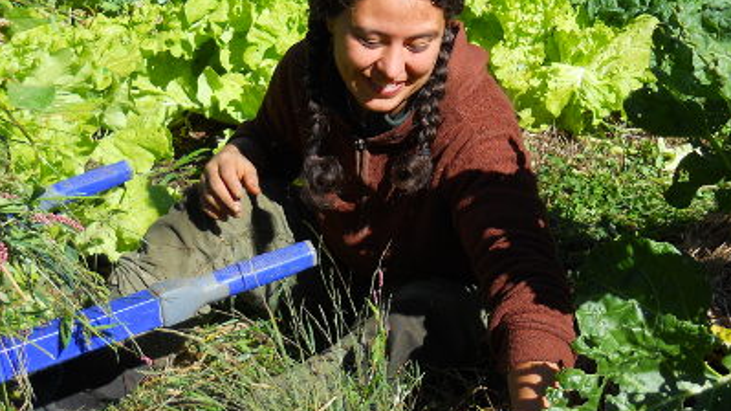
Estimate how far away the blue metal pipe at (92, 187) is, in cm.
273.0
